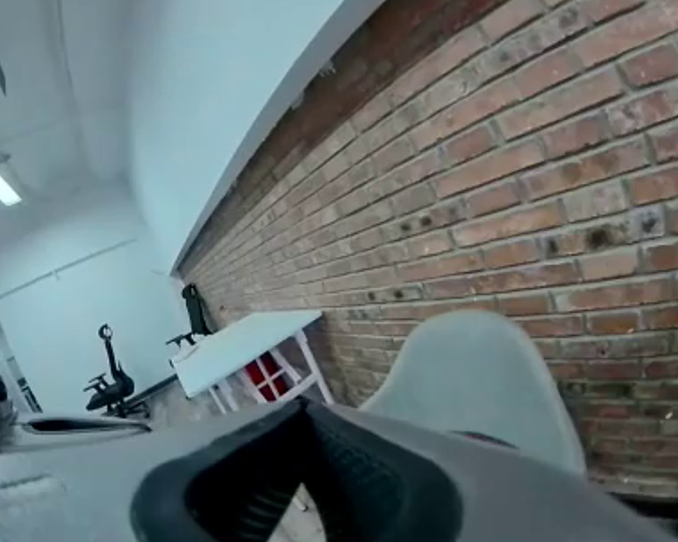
**distance from camera to the point at 322,108 (metres)?**
0.70 m

**Who's farther from the camera here, the point at 90,147 or the point at 131,74?**
the point at 90,147

**Can you tell how far the point at 61,328 is from the camera (metres)?**
2.29 m

**If I'm looking through this camera, how far away is the point at 117,81 (metres)?**
1.63 m

**Tell me how far into the scene the point at 140,383 sits, measured from the camera. Use metres.**
2.81 m

**Give me the range from the camera to the point at 160,315. Use metres.**
3.13 m

